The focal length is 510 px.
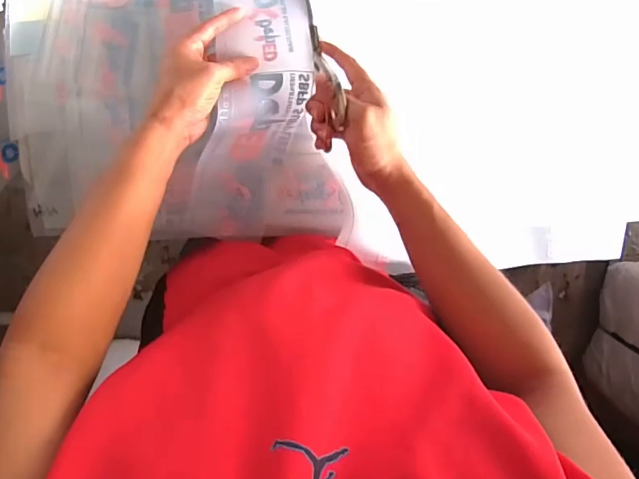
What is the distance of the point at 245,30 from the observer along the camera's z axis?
1.613 ft

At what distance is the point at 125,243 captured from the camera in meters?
0.391

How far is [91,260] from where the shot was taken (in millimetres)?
363

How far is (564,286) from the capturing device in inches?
62.44

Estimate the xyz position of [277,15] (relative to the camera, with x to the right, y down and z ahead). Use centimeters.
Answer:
(-3.8, -24.1, 50.6)

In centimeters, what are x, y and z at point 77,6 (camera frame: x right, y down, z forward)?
(-28.0, -28.4, 50.8)

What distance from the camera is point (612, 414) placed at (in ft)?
4.621

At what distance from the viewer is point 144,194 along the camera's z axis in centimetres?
41.3

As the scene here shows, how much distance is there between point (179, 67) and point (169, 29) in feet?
0.387

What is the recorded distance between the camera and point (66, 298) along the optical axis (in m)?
0.338

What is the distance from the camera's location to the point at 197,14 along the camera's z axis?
51.9 centimetres

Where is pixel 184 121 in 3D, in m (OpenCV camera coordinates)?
(-0.121, -0.109, 0.442)

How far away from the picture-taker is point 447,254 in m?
0.430

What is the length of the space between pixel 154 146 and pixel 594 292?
1591 millimetres
